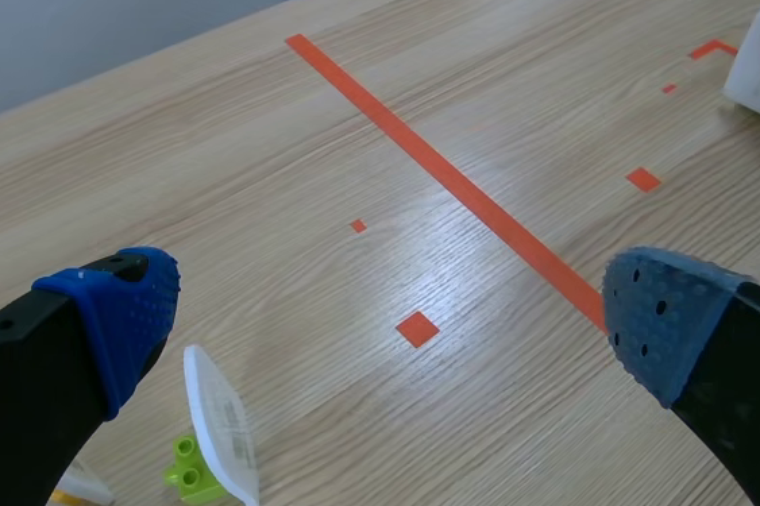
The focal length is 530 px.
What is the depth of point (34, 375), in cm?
7.6
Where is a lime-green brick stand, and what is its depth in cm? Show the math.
Location: (197, 485)
Opposite edges: (173, 447), (204, 502)
Apparent size = sqrt((204 - 173)^2 + (502 - 447)^2) = 63 px
Physical size: about 3.1 cm
Distance = focal length * physical size / apparent size = 530 * 3.1 / 63 = 26.1 cm
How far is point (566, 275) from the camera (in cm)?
34.1
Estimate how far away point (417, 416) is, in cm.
29.3
